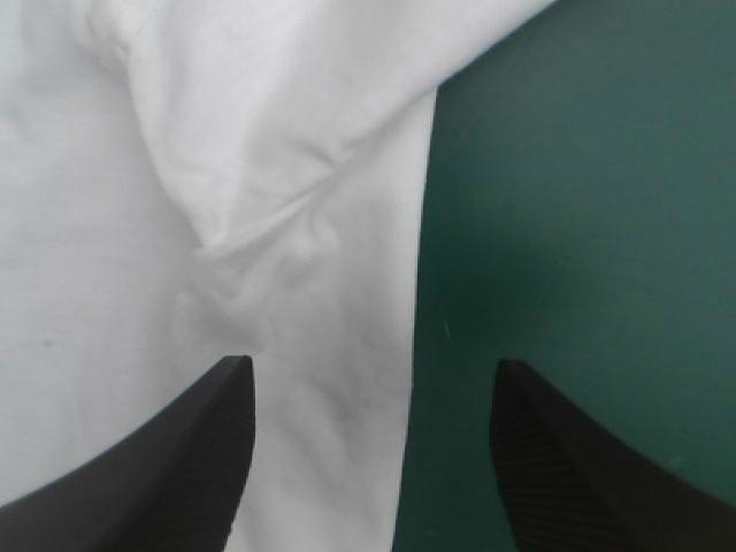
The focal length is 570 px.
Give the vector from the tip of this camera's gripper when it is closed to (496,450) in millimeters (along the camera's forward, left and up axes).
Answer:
(-5, -25, -9)

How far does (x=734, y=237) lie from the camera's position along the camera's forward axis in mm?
148

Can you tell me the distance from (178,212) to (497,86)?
0.093 m

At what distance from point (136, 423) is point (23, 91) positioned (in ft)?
0.330

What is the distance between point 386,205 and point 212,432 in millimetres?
76

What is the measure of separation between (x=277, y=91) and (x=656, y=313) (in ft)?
0.384

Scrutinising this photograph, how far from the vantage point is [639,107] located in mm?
144

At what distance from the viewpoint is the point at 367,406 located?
6.35 inches

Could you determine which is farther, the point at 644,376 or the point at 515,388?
the point at 644,376

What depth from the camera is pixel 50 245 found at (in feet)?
0.546

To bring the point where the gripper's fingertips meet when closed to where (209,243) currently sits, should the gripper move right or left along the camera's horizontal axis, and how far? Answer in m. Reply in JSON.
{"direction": "left", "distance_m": 0.044}

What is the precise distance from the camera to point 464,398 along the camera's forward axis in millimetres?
164

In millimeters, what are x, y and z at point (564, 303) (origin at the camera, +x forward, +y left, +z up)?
(156, -54, -15)

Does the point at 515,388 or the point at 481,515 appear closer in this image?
the point at 515,388

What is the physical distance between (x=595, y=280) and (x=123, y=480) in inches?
4.88

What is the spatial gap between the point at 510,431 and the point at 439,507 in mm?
77

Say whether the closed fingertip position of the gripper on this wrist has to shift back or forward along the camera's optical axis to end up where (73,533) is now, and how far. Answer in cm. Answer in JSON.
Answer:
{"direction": "back", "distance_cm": 6.2}

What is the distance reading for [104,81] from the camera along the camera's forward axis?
0.156 meters

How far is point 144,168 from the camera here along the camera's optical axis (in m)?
0.160

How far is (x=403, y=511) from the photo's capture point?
173 millimetres

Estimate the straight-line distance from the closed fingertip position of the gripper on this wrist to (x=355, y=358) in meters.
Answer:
0.037

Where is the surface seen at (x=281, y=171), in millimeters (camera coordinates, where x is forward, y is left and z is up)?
(155, 23, 21)

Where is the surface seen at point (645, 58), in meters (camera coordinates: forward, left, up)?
(0.142, -0.069, 0.047)

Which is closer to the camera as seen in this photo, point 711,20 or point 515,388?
point 515,388

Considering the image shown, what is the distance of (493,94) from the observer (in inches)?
5.78
